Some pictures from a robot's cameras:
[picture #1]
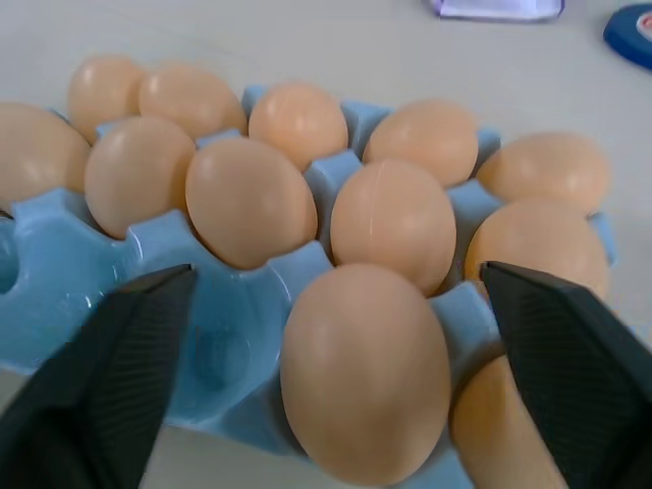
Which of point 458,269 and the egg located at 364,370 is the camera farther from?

point 458,269

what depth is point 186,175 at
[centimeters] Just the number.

13.7

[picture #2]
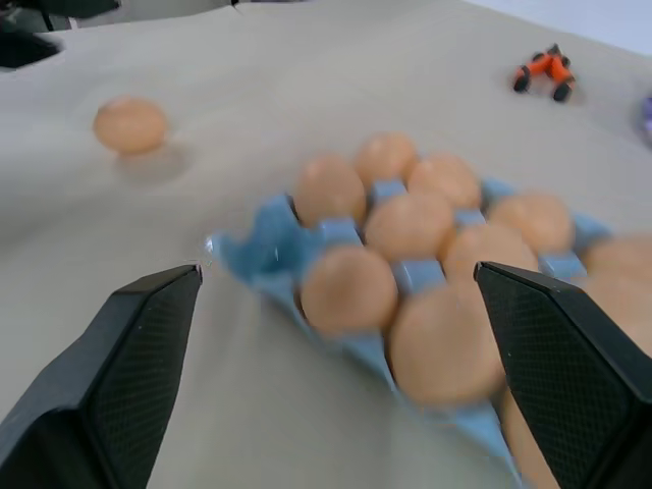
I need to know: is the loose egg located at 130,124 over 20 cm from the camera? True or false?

true

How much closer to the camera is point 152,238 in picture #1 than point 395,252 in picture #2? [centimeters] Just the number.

6.7

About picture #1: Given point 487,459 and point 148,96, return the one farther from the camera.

point 148,96

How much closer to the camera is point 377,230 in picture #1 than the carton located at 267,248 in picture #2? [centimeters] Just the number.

9.5

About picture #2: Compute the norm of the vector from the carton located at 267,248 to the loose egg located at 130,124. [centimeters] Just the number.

15.8

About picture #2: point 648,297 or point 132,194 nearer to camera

point 648,297

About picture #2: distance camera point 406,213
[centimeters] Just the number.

19.2

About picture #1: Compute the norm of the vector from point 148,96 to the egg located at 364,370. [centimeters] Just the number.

14.4

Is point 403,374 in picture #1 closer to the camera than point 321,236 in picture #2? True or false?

true

